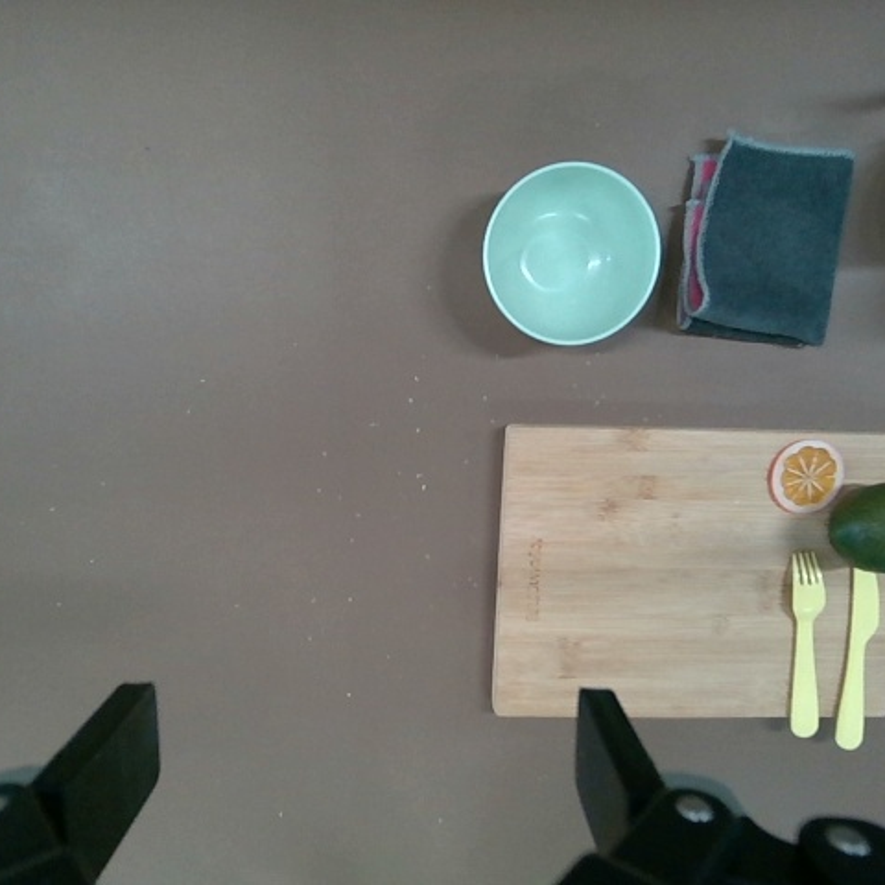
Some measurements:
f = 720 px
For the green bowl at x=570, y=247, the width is 12cm.
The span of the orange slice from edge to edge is 6cm.
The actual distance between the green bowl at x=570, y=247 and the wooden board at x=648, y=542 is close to 23cm.
